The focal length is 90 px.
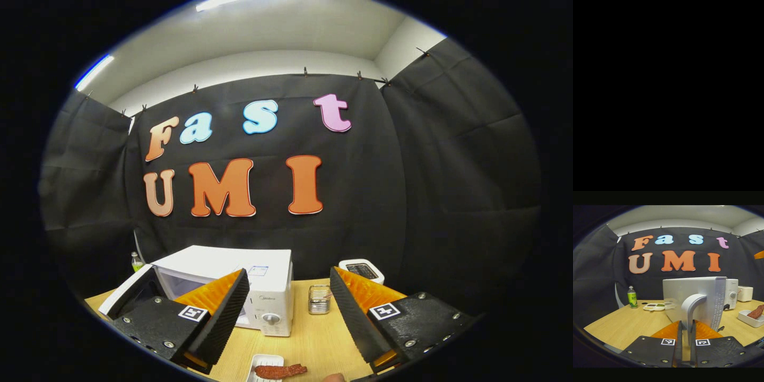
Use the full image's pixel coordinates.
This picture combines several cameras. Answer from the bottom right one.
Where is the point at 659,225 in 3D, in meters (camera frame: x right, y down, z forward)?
(-0.237, -1.191, 1.124)

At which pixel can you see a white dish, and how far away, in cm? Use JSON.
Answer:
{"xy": [751, 321], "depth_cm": 19.6}

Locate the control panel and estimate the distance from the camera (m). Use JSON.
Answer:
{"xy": [731, 293], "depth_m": 0.393}

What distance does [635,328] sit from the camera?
34.1 centimetres

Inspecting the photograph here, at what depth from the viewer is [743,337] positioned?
0.152m

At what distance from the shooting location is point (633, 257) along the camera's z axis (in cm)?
101.5

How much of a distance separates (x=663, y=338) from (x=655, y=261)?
3.293ft

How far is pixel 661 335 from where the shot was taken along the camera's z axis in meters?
0.088

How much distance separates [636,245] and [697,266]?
3.039ft

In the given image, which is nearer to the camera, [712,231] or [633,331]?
[633,331]

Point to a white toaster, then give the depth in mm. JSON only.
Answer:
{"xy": [745, 293], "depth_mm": 492}

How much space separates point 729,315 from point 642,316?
526 mm

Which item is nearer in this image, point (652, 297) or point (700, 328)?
point (700, 328)

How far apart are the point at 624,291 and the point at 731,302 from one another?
4.111ft

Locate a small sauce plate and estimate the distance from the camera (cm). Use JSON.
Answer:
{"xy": [654, 307], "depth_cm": 66.0}

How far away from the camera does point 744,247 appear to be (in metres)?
0.842

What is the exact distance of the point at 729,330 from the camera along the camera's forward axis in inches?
9.04

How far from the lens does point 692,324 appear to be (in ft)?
0.381

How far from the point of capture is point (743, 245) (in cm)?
86.3

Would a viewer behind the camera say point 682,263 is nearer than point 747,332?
No

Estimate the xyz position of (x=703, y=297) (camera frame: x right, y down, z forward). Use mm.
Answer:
(51, 18, 116)

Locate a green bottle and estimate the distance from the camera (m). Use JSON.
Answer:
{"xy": [631, 297], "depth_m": 0.614}
